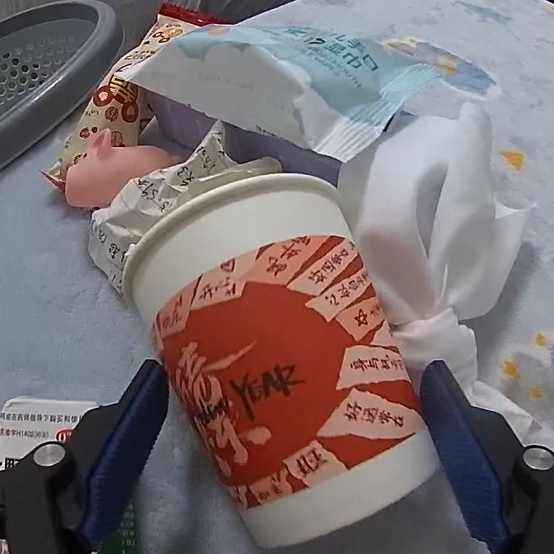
The red-and-white cup seen at 254,294 is roughly 0.054 meters across.
Measured from the camera, the snack wrapper seen at 156,193 is 0.146 meters away.
The red-and-white cup seen at 254,294 lies at a distance from the snack wrapper seen at 156,193 of about 0.074 meters.
